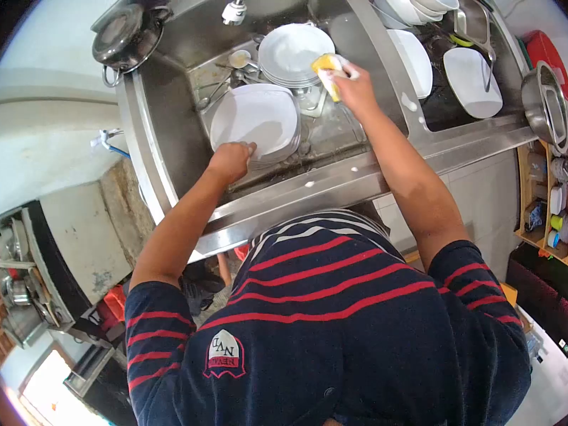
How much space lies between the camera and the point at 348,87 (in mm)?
315

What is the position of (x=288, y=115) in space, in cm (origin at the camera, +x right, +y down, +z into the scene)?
(0.9, -26.6, 55.3)

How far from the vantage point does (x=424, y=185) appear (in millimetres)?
286

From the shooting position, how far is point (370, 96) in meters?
0.312

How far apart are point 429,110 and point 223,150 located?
0.570 m

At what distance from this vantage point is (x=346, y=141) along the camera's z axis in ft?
2.129

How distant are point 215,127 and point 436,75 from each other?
2.191 feet

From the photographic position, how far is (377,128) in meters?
0.322

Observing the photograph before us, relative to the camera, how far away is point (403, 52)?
41.0cm

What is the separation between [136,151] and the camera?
39.1cm

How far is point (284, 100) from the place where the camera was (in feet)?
1.838

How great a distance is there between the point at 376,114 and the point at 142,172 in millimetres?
481

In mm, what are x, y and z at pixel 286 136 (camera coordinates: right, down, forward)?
(4, -198, 538)

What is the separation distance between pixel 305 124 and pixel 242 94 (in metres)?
0.217

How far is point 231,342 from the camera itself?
0.176 m

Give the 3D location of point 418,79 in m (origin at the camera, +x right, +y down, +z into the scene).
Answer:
(0.353, -0.364, 0.422)
